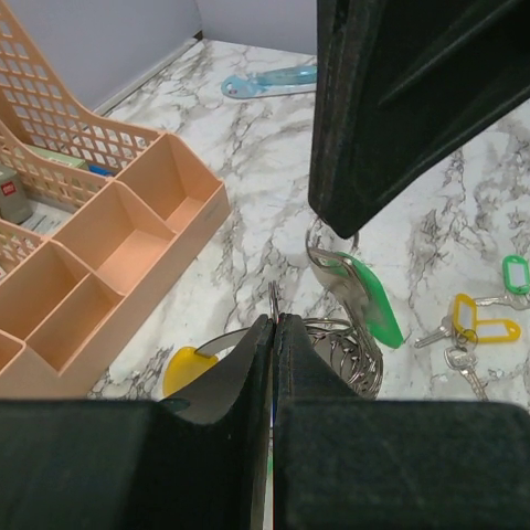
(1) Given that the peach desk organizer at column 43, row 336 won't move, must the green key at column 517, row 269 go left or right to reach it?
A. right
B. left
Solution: B
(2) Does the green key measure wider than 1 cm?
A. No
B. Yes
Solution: B
